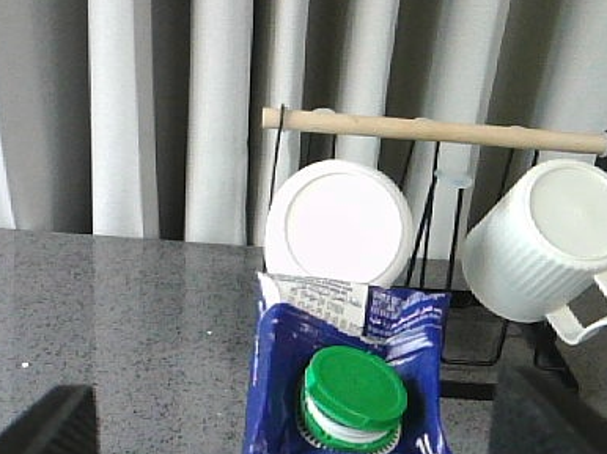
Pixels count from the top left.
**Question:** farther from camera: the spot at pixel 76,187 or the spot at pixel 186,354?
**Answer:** The spot at pixel 76,187.

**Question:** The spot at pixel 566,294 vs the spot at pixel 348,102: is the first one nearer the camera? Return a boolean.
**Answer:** True

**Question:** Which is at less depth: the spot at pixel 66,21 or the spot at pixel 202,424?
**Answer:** The spot at pixel 202,424.

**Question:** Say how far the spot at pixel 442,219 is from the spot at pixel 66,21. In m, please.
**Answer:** 0.354 metres.

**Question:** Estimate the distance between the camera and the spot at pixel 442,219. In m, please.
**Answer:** 0.651 metres.

